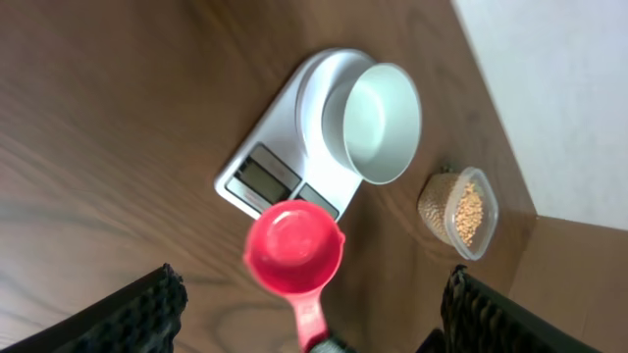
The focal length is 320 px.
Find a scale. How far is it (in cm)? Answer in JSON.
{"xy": [282, 168], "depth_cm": 32.7}
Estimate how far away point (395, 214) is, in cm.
49.5
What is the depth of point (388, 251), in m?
0.49
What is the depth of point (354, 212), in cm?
43.6
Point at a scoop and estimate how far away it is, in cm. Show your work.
Pixel: (295, 240)
Edges: (271, 290), (344, 242)
Size in pixels = sqrt((344 - 271)^2 + (290 - 242)^2) = 87 px
Physical size ≈ 5.7 cm
Distance from the camera = focal length * physical size / size in pixels = 320 * 5.7 / 87 = 21.0 cm
